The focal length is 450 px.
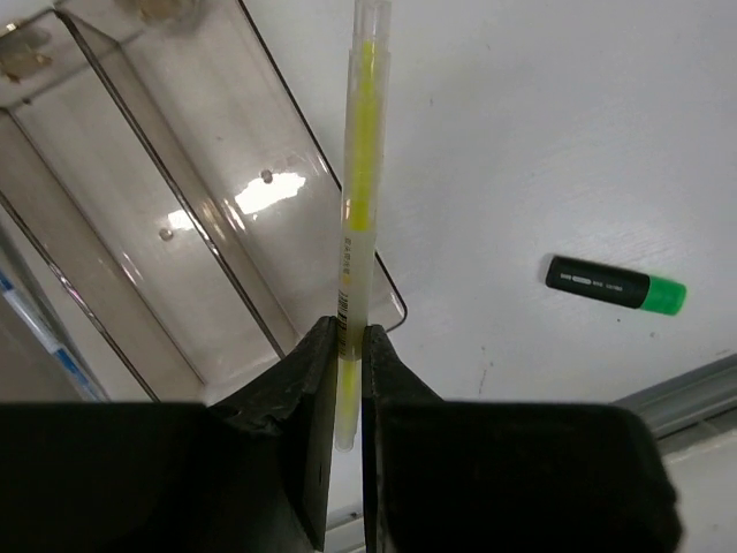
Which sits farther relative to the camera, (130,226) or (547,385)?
(547,385)

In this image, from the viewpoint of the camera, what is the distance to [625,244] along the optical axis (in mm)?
337

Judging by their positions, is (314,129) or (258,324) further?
(258,324)

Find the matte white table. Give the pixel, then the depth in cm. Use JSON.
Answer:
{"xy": [552, 115], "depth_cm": 30.8}

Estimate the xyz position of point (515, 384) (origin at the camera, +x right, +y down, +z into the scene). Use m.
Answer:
(0.116, 0.082, 0.357)

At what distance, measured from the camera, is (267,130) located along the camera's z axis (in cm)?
29.2

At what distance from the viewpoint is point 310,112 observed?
0.292 metres

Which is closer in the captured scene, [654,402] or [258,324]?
[258,324]

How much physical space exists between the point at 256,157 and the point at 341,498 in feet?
0.772

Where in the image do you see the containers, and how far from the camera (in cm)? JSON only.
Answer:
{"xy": [220, 248], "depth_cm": 30.7}

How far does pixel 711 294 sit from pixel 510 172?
0.197 m

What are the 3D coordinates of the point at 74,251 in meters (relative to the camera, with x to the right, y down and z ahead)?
(-0.194, -0.019, 0.296)

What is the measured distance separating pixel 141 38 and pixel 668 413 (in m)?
0.482

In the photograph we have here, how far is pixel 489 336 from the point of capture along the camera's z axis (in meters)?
0.344

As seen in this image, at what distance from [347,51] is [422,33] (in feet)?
0.162

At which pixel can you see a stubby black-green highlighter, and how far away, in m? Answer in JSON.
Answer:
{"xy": [616, 286], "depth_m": 0.328}

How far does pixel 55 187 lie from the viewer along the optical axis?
0.940 feet

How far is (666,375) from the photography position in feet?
1.211

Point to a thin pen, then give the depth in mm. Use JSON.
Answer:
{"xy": [361, 173], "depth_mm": 119}

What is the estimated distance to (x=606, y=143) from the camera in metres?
0.316

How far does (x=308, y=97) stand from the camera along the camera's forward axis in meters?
0.290
